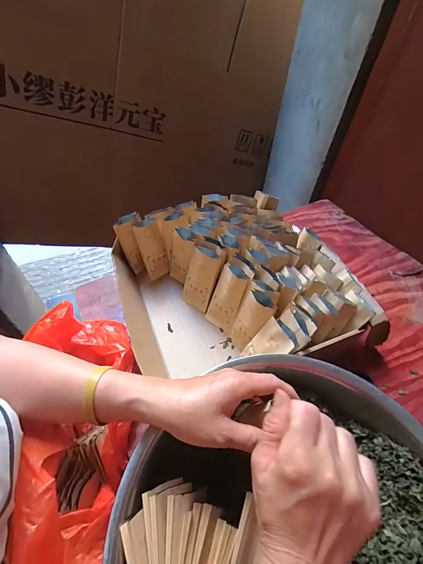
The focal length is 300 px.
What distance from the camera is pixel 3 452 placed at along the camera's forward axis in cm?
22.9

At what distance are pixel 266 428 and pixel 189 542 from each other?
0.143m

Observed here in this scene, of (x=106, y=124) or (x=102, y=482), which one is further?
(x=106, y=124)

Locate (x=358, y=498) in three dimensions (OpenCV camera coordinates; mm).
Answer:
(99, 146, 199)

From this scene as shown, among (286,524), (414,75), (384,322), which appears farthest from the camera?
(414,75)

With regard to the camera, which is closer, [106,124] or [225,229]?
[225,229]

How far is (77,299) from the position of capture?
1.712 ft

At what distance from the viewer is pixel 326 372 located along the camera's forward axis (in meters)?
0.357

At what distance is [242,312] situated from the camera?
0.449m

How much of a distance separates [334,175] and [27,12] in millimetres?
775

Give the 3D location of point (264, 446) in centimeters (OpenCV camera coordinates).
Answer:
(4.2, 13.1, 23.6)

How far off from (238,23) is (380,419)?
38.81 inches

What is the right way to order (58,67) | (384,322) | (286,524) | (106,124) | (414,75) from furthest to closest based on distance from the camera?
(106,124)
(58,67)
(414,75)
(384,322)
(286,524)

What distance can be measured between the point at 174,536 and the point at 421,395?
1.285 feet

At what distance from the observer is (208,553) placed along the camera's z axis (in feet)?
0.912

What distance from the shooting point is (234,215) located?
525 millimetres

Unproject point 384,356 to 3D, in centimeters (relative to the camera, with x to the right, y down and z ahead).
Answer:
(28.0, 12.0, 48.1)

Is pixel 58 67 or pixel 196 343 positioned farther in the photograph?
pixel 58 67

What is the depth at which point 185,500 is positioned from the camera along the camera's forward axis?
0.957 ft

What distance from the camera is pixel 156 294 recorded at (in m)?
0.533

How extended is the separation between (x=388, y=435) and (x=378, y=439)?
12mm

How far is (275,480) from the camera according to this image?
211 mm

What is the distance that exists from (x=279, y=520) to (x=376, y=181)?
806 mm
